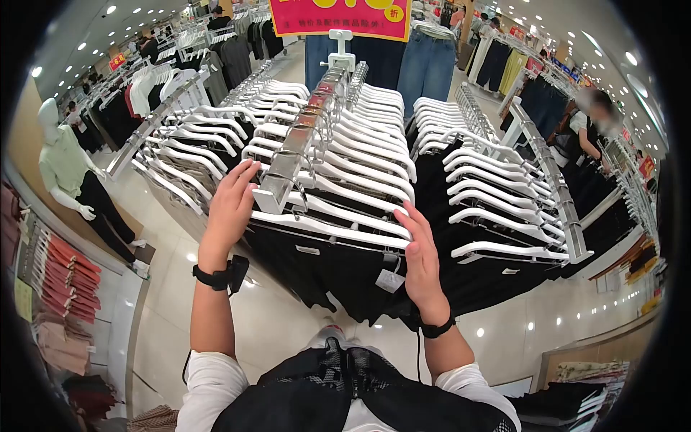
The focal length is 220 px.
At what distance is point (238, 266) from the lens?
362 mm

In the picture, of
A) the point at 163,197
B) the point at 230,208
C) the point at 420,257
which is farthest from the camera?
the point at 163,197

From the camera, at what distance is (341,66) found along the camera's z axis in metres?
0.39

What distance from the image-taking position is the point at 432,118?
2.353 ft

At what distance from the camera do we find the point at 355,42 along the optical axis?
1550mm

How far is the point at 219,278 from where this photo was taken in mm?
324

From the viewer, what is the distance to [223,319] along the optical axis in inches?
12.44

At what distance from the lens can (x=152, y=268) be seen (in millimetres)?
1562

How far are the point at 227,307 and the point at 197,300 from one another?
0.06 m

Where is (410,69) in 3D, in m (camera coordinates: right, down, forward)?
(0.686, -1.320, 1.708)

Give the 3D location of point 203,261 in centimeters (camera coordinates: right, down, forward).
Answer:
(-22.2, 8.7, 30.9)

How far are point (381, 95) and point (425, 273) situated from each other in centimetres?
75.6

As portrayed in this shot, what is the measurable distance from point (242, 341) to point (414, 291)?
60.64 inches

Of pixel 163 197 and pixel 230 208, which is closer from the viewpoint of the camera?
pixel 230 208

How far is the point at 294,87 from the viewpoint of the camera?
88.1 cm

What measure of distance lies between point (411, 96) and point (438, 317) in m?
2.18

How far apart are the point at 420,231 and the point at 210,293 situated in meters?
0.35

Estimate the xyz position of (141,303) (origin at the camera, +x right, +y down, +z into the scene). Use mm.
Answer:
(-1800, 863, 1265)

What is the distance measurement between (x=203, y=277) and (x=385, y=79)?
2119 mm

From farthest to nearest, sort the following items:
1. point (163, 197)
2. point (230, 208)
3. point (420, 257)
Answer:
point (163, 197) → point (230, 208) → point (420, 257)

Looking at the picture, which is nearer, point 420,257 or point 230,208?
point 420,257

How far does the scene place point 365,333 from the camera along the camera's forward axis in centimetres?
144.2
